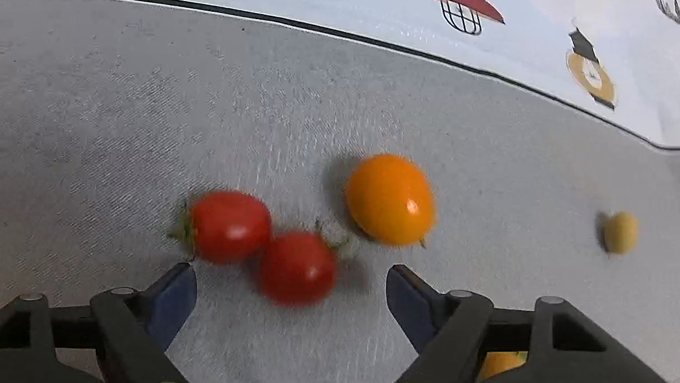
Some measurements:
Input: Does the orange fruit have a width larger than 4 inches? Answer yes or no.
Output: no
